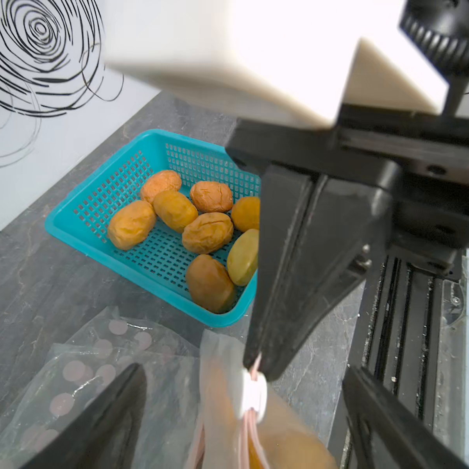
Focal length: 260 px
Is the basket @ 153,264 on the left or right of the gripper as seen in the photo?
Left, judging by the image.

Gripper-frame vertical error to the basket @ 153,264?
Shift 6.4 inches down.

